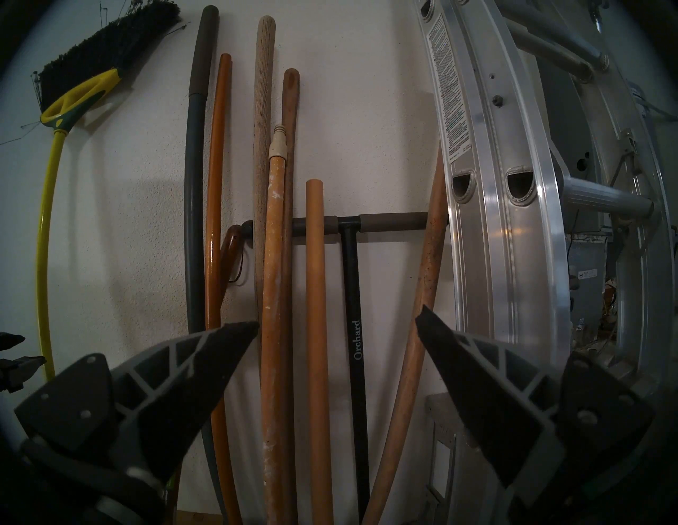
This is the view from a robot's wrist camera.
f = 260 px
* **the shorter plain stick @ [316, 293] depth from viewpoint:** 40.3 cm
* **the speckled stick @ [273, 256] observed depth:** 36.6 cm
* **the spot at [481, 184] distance from lens:** 27.0 cm
